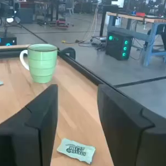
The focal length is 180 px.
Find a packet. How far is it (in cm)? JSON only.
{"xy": [77, 150], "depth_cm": 30.6}
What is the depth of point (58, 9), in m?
4.885
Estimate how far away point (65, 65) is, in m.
0.696
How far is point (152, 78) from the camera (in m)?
2.798
